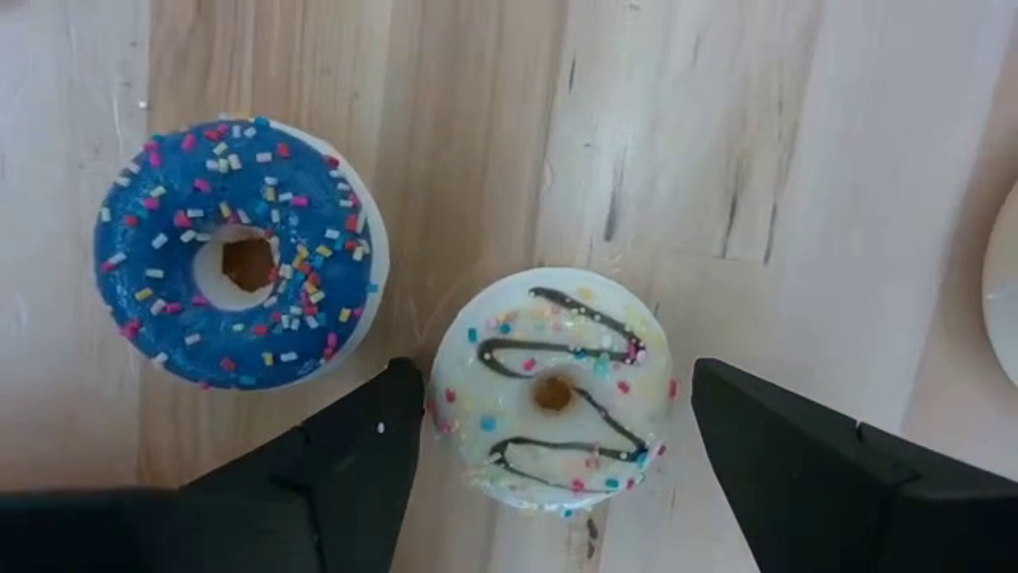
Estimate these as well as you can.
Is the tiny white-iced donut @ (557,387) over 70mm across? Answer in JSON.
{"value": false}
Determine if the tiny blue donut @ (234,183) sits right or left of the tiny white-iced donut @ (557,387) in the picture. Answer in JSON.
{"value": "left"}
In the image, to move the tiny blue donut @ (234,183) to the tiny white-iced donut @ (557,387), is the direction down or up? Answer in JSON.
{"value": "down"}
